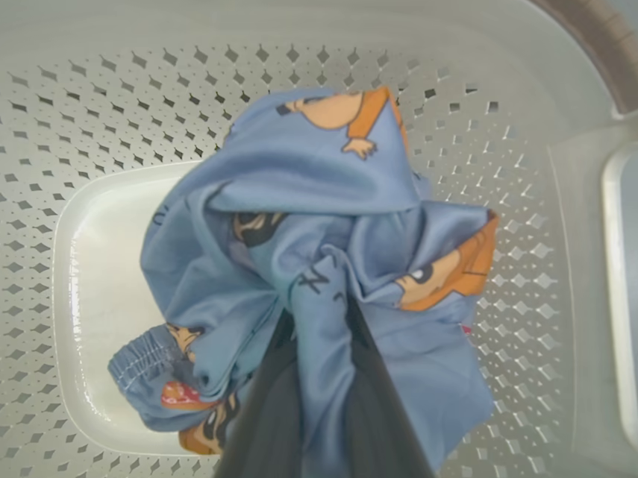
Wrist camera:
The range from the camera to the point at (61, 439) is 0.182 m.
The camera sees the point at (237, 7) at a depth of 0.145 m.
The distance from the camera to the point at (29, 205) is 0.192 m.
